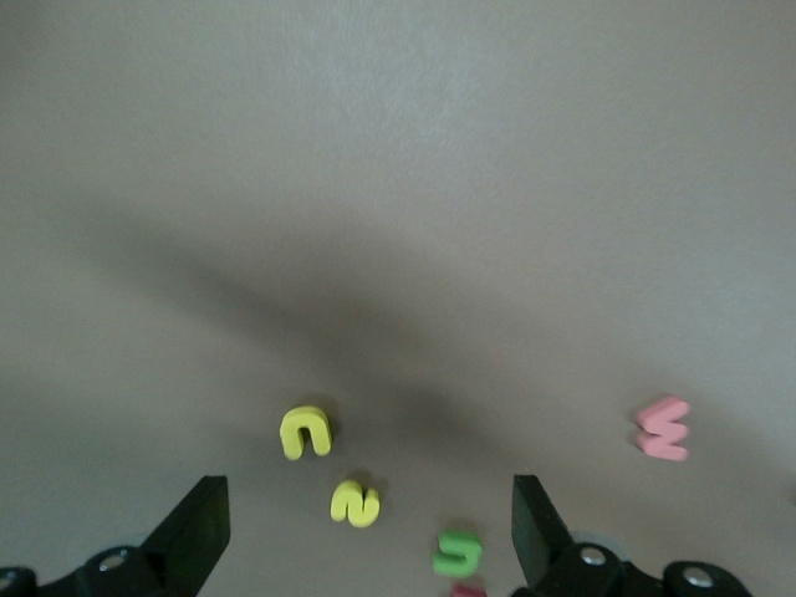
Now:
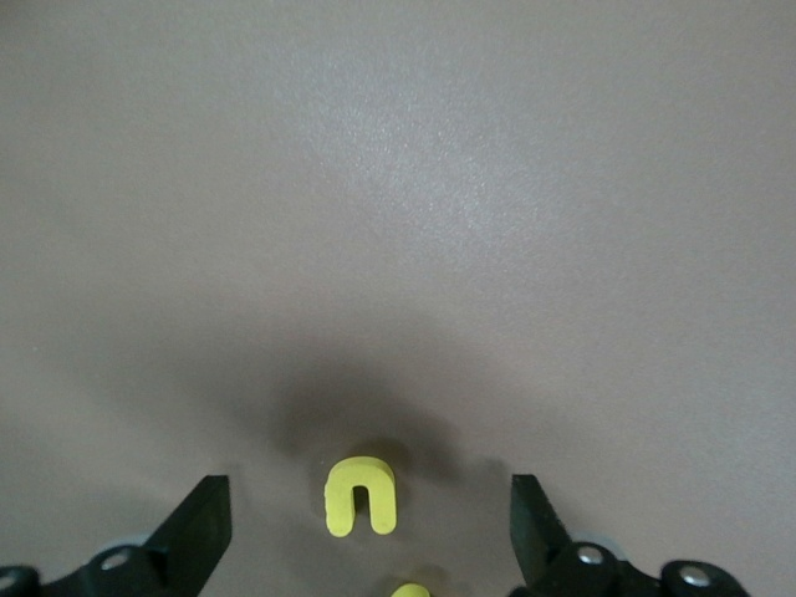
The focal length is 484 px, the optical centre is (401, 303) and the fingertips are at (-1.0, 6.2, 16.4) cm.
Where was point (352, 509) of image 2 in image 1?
[300, 441]
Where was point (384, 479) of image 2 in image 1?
[320, 423]
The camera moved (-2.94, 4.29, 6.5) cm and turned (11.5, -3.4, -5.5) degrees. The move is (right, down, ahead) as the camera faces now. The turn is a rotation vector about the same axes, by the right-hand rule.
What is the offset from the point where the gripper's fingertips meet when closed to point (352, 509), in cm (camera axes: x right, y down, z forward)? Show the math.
In image 1: (300, 441)
Lens distortion: small
With the camera's turn undone = (300, 441) rotated by (-11.5, 3.4, 5.5) degrees = (304, 541)
Parallax in x = 304 - 352 = -48 px
Pixels from centre = 304 - 401 = -97 px
Depth = (focal length × move right - pixels from centre × move ahead) / parallax = (484 × (-2.94) - (-97) × 6.5) / (-48) = (-1422.96 - (-630.5)) / (-48) = -792.46 / (-48) = 16.5 cm
Right of the camera = (x - centre x) × depth / focal length = (352 - 401) × 16.5 / 484 = -1.7 cm
Down from the camera = (y - centre y) × depth / focal length = (509 - 303) × 16.5 / 484 = 7.0 cm
From the fingertips = (right, down, depth) - fingertips = (-1.7, 7.0, 16.5) - (-1.0, 6.2, 16.4) = (-0.7, 0.8, 0.1) cm
Is that point where the fingertips would close? yes
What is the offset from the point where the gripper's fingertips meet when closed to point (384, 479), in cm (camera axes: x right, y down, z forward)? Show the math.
In image 1: (320, 423)
Lens distortion: small
With the camera's turn undone = (320, 423) rotated by (-11.5, 3.4, 5.5) degrees = (328, 523)
Parallax in x = 328 - 384 = -56 px
Pixels from centre = 328 - 401 = -73 px
Depth = (focal length × move right - pixels from centre × move ahead) / parallax = (484 × (-2.94) - (-73) × 6.5) / (-56) = (-1422.96 - (-474.5)) / (-56) = -948.46 / (-56) = 16.9 cm
Right of the camera = (x - centre x) × depth / focal length = (384 - 401) × 16.9 / 484 = -0.6 cm
Down from the camera = (y - centre y) × depth / focal length = (479 - 303) × 16.9 / 484 = 6.1 cm
From the fingertips = (right, down, depth) - fingertips = (-0.6, 6.1, 16.9) - (-1.0, 6.2, 16.4) = (0.4, -0.1, 0.5) cm
Is that point where the fingertips would close? yes
